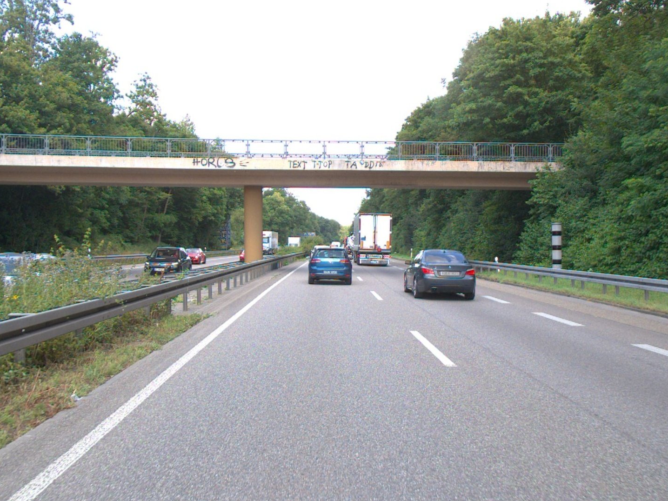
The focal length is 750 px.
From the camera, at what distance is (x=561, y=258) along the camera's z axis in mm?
33592

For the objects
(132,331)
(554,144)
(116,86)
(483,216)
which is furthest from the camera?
(116,86)

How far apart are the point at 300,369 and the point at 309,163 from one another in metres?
32.4

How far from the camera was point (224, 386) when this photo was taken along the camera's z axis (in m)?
8.06

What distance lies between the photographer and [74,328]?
343 inches

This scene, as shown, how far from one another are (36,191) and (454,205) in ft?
133

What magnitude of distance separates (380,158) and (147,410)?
1403 inches

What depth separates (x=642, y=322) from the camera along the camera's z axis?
53.8 ft

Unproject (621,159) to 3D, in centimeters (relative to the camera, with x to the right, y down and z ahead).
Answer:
(1186, -359, 3101)

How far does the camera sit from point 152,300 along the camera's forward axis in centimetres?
1282

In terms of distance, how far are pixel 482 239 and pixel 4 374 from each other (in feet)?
162

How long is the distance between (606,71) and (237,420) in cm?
3098

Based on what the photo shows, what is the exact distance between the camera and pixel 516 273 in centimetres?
3435

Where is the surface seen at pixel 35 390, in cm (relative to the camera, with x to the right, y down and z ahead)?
(-291, 130, 734)

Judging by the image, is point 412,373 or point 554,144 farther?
point 554,144

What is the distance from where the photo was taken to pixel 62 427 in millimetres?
6161

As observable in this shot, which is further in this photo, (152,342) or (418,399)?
(152,342)

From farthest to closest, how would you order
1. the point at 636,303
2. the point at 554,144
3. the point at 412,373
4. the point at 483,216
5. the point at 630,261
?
the point at 483,216
the point at 554,144
the point at 630,261
the point at 636,303
the point at 412,373

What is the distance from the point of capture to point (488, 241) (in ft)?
171

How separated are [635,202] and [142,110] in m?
55.4

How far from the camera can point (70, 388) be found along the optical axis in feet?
24.9

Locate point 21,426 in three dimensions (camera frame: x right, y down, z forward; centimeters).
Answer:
(-256, 137, 615)

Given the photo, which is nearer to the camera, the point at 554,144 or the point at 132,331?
the point at 132,331
